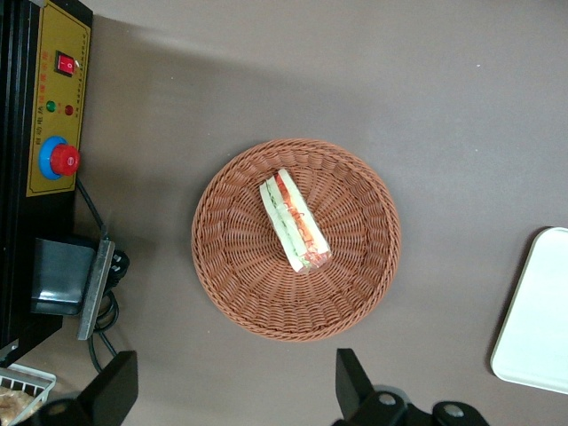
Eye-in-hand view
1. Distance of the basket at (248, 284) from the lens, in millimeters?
538 millimeters.
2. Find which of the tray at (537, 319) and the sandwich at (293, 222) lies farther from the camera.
The tray.
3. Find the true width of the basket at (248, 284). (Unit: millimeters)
292 millimeters.
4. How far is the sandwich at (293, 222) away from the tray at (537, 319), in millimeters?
441 millimeters.
